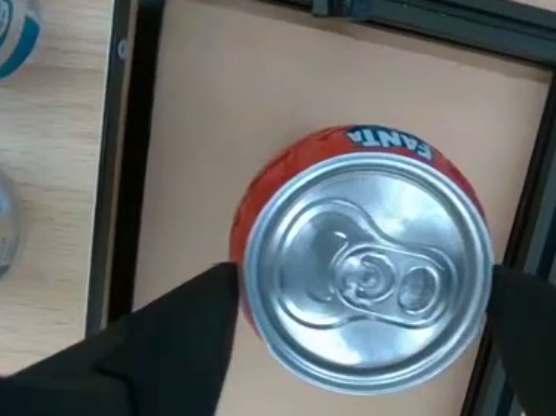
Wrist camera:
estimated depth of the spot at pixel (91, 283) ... 19.4 cm
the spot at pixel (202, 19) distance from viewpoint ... 20.9 cm
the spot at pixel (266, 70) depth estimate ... 21.3 cm
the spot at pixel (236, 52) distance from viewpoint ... 21.2 cm
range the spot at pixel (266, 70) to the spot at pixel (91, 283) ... 11.4 cm
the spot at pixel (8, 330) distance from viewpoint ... 19.7 cm
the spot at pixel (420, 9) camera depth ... 19.1 cm
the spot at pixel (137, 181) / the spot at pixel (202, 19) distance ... 7.5 cm
